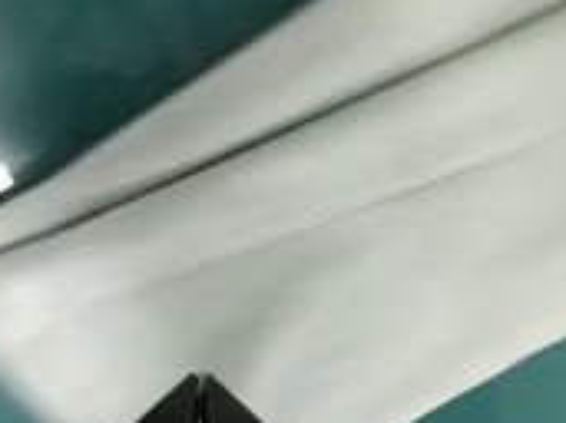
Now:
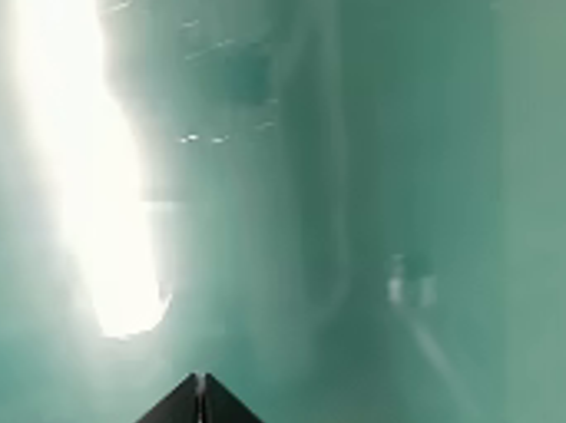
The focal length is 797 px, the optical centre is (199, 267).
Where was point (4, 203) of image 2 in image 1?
out of view
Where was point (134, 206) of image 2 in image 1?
out of view
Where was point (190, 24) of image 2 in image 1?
out of view
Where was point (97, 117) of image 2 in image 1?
out of view
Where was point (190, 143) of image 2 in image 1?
out of view
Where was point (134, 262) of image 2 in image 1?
out of view
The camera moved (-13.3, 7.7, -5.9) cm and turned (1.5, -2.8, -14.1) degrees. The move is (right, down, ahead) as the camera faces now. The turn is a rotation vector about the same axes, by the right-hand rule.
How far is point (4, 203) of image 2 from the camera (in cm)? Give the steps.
In image 1: out of view, so can't triangulate
Depth ≈ 37.0 cm
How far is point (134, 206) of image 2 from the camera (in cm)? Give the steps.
In image 1: out of view, so can't triangulate
Depth ≈ 37.1 cm
